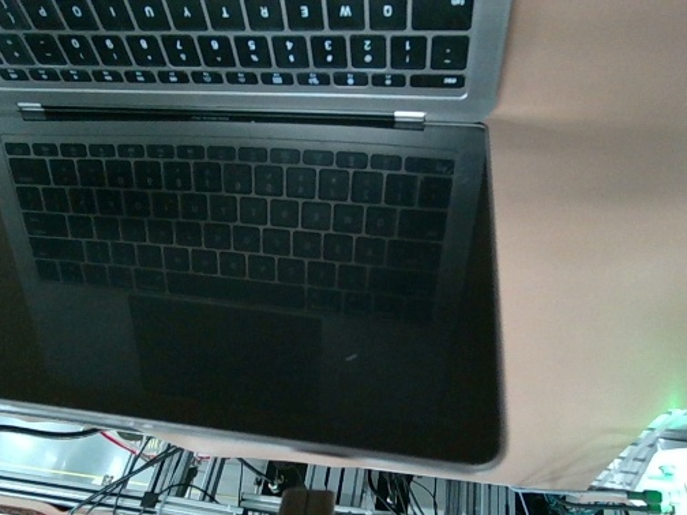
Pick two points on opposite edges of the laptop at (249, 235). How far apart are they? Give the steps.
Actual span ~ 20.8 cm
Edge pixels: (7, 235), (491, 235)
Span in the image = 491 - 7 = 484 px
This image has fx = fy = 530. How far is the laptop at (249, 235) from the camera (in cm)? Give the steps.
Depth = focal length * actual span / span in the image = 530 * 20.8 / 484 = 22.8 cm
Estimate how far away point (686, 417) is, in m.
0.494
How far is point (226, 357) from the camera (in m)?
0.179
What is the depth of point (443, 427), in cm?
15.6
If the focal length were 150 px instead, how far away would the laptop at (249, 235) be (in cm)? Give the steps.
Depth = focal length * actual span / span in the image = 150 * 20.8 / 484 = 6.4 cm
